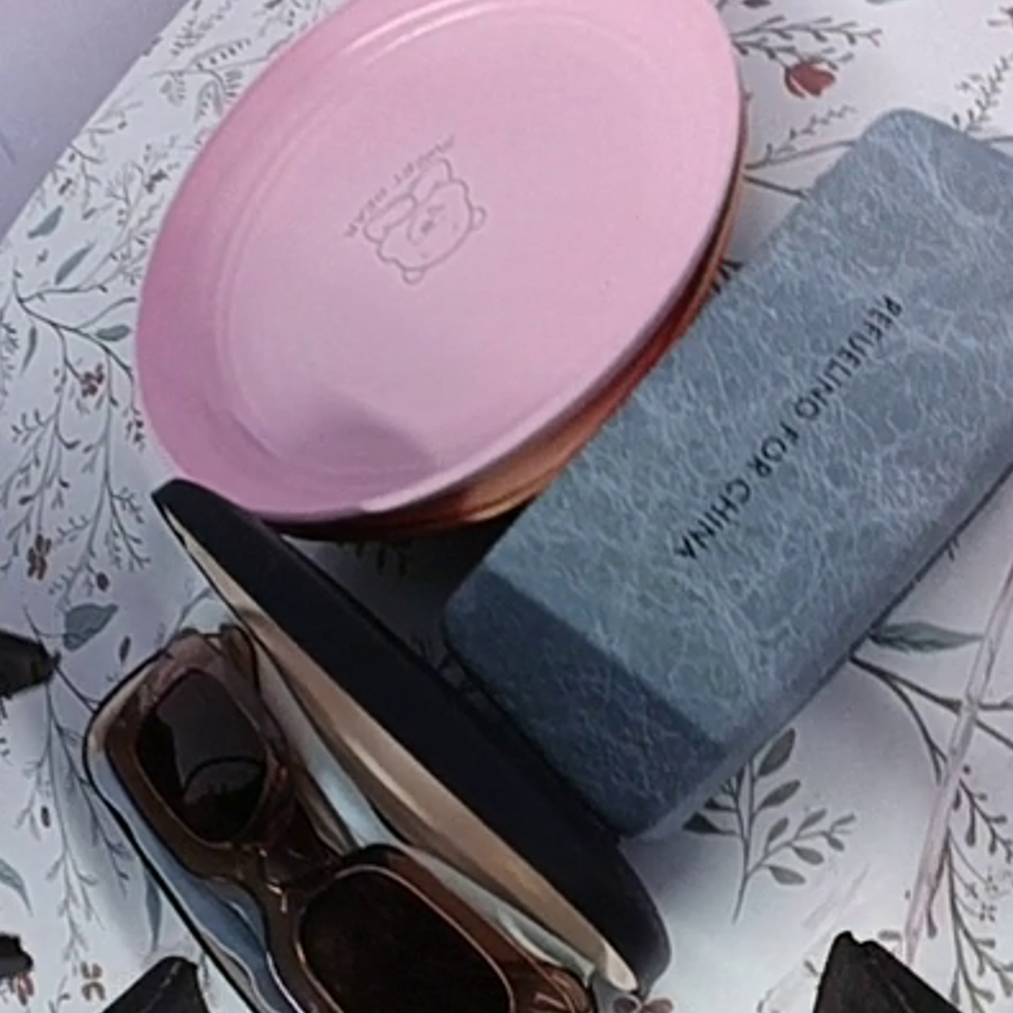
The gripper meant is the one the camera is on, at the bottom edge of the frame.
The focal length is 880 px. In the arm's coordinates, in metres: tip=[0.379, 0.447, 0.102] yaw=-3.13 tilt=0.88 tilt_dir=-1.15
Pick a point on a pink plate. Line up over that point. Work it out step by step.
Pink plate: pixel (455, 203)
Spot straight below the gripper: (630, 964)
Gap right in the image ≈ -0.048 m
Gap up in the image ≈ 0.194 m
Image right, in the arm's axes = (cos(yaw), sin(yaw)) = (cos(-3.13), sin(-3.13)) = (-1.000, -0.012)
Image up, in the arm's axes = (-sin(yaw), cos(yaw)) = (0.012, -1.000)
Move = gap right · image right + gap up · image up = -0.048 · (-1.000, -0.012) + 0.194 · (0.012, -1.000) = (0.050, -0.193) m
Goal = tip + move = (0.379, 0.447) + (0.050, -0.193) = (0.429, 0.254) m
Distance to move = √(0.050² + (-0.193)²) = 0.199 m
Already lined up (within 0.02 m)? 0.199 ≥ 0.02, so no
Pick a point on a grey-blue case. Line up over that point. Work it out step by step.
Grey-blue case: pixel (660, 614)
Spot straight below the gripper: (630, 964)
Gap right in the image ≈ 0.004 m
Gap up in the image ≈ 0.061 m
Image right, in the arm's axes = (cos(yaw), sin(yaw)) = (cos(-3.13), sin(-3.13)) = (-1.000, -0.012)
Image up, in the arm's axes = (-sin(yaw), cos(yaw)) = (0.012, -1.000)
Move = gap right · image right + gap up · image up = 0.004 · (-1.000, -0.012) + 0.061 · (0.012, -1.000) = (-0.003, -0.061) m
Goal = tip + move = (0.379, 0.447) + (-0.003, -0.061) = (0.376, 0.386) m
Distance to move = √((-0.003)² + (-0.061)²) = 0.061 m
Already lined up (within 0.02 m)? 0.061 ≥ 0.02, so no
